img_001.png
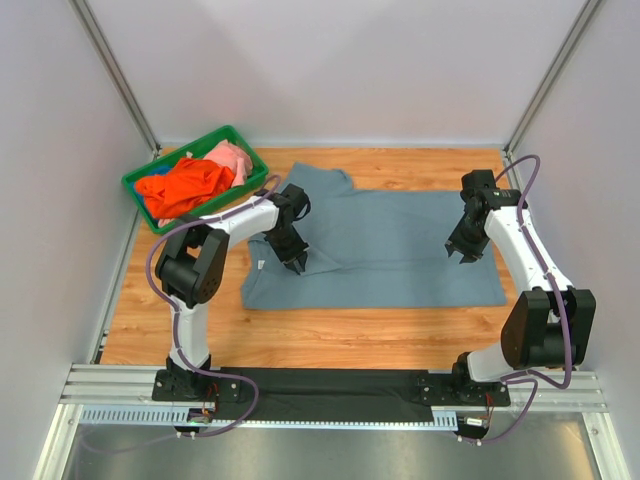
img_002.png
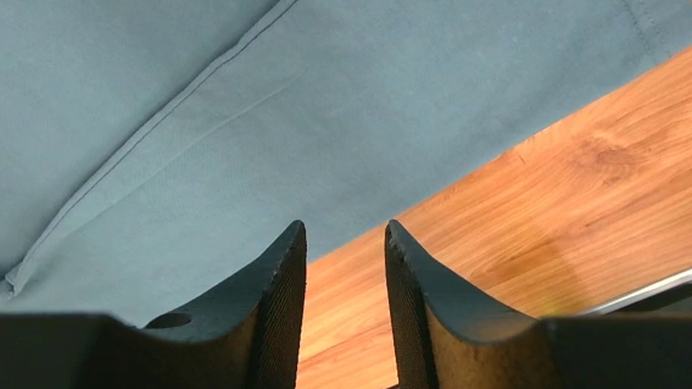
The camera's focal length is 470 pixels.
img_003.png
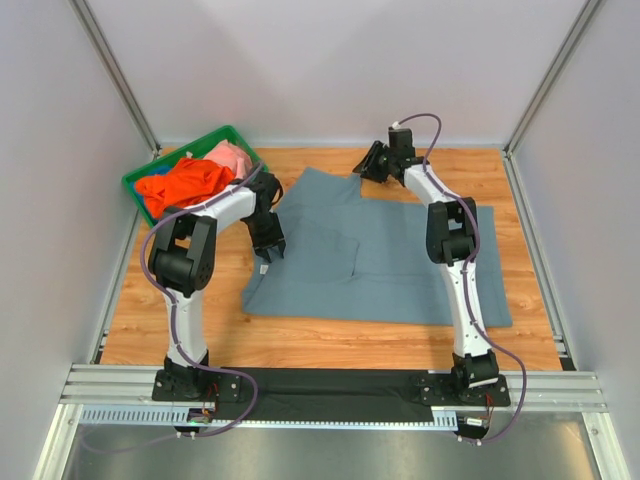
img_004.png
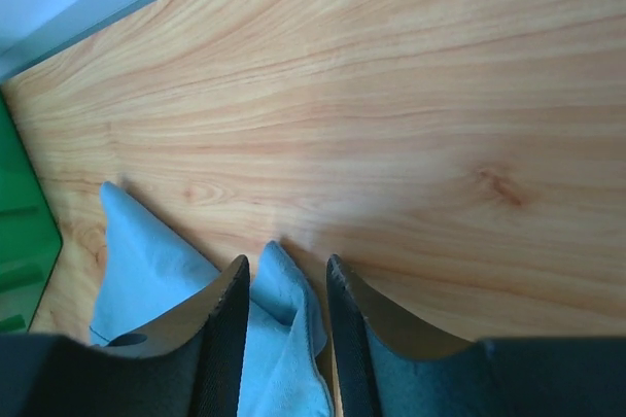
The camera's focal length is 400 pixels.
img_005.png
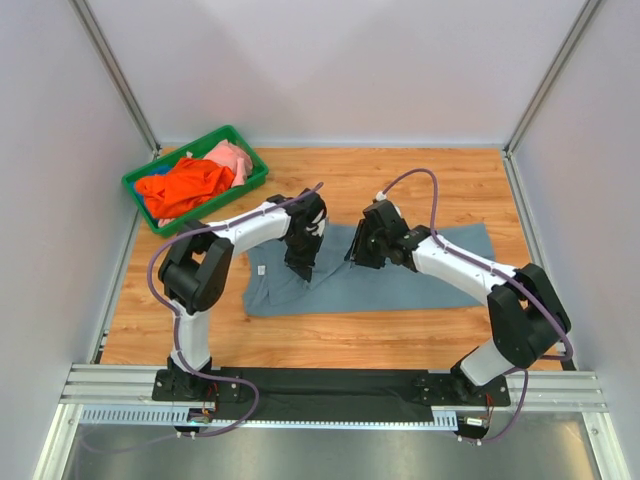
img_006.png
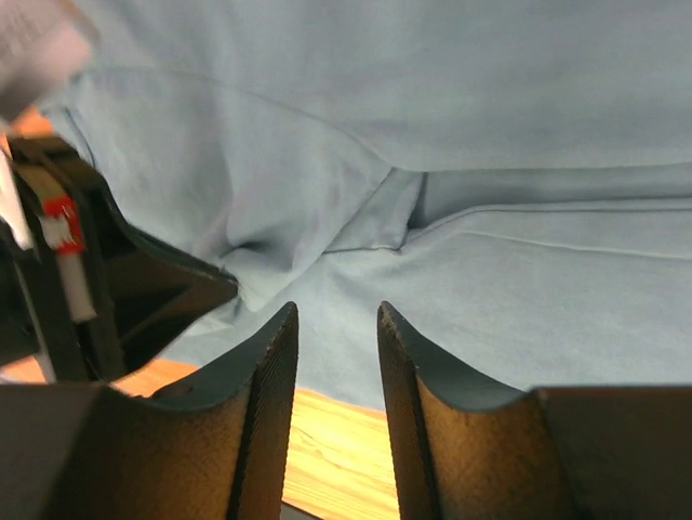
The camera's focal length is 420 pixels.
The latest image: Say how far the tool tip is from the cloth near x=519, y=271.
0.091 m
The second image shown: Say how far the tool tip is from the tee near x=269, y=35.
0.124 m
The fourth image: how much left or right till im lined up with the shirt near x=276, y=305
left 0.005 m
